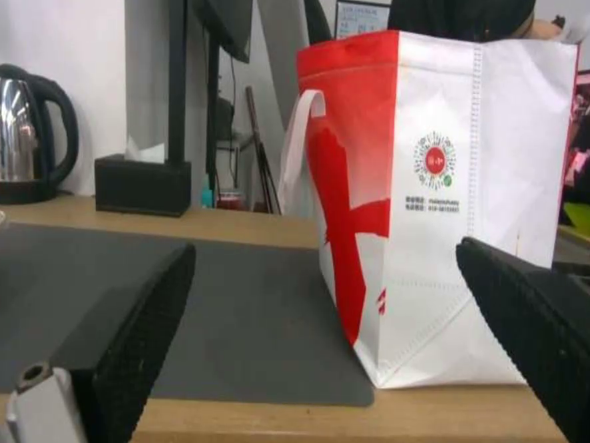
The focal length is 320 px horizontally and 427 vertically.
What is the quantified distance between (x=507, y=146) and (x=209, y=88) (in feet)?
4.243

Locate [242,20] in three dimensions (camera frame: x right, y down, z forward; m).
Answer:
(-0.214, -0.618, 1.337)

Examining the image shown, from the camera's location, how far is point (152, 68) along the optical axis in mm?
996

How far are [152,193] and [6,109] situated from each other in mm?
332

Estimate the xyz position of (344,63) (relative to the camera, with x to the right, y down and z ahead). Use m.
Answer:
(0.052, -0.124, 0.339)

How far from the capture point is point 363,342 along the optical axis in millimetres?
368

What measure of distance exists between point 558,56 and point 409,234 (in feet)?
0.637

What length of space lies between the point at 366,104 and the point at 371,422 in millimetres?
234

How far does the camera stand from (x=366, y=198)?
1.117ft

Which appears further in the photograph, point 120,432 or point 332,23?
point 332,23

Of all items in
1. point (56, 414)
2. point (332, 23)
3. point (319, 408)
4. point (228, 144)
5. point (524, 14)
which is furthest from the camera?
point (332, 23)

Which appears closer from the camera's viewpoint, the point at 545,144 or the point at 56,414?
the point at 56,414

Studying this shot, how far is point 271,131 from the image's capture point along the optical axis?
2.996 m

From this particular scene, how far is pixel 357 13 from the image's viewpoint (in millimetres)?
2622

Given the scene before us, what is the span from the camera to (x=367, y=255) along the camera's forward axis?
34.7cm

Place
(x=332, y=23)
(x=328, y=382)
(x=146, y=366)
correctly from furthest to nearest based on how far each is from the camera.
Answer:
(x=332, y=23)
(x=328, y=382)
(x=146, y=366)

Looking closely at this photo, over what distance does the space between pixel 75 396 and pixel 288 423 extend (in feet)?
0.860

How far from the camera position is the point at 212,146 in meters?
1.488

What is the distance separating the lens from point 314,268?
0.627 metres

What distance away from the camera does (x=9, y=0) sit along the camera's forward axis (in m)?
0.809

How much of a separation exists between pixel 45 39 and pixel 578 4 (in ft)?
11.693

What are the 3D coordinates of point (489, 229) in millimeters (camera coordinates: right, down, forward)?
(200, 6, 331)
